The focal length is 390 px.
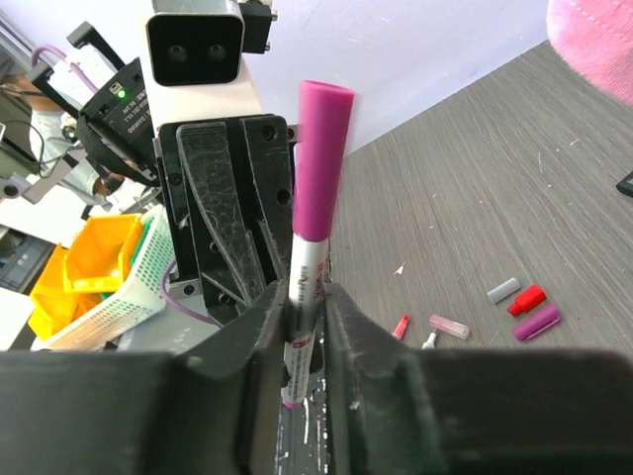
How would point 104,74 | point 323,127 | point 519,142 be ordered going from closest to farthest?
point 323,127 < point 104,74 < point 519,142

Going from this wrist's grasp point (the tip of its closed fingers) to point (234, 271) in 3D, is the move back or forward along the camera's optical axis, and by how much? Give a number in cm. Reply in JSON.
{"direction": "forward", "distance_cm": 1.9}

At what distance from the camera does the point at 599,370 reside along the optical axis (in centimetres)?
3.4

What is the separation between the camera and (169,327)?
2.369 ft

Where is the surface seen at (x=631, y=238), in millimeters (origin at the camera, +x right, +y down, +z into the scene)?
(283, -3, 340)

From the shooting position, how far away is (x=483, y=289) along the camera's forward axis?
1.297ft

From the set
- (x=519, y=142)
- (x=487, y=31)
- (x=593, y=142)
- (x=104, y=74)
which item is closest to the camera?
(x=104, y=74)

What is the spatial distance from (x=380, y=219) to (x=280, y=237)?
40.6 cm

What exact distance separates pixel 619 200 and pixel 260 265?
1.239 ft

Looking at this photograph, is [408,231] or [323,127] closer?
[323,127]

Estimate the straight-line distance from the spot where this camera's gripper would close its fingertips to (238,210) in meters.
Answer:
0.050

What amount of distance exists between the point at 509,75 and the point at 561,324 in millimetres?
431

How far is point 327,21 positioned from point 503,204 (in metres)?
0.413

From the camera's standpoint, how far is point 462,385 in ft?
0.107

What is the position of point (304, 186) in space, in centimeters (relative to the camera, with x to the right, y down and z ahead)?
(-0.2, -1.4, 9.7)

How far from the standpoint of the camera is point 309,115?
0.082 metres

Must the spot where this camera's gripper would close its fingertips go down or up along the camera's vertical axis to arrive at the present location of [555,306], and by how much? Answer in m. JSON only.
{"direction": "down", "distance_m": 0.039}

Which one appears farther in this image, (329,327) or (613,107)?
(613,107)

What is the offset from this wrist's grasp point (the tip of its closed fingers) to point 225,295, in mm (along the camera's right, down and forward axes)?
(-42, 10, 52)

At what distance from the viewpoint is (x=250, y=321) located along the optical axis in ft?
0.327

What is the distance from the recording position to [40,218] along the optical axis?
3.510 metres

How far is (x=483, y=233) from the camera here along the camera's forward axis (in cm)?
43.9

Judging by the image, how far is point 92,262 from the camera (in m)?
0.820

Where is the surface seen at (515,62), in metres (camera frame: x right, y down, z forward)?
(0.322, -0.282, 0.605)

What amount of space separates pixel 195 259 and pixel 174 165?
0.054 metres

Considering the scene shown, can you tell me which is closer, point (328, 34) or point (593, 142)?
point (593, 142)

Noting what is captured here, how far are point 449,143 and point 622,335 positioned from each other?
35.6cm
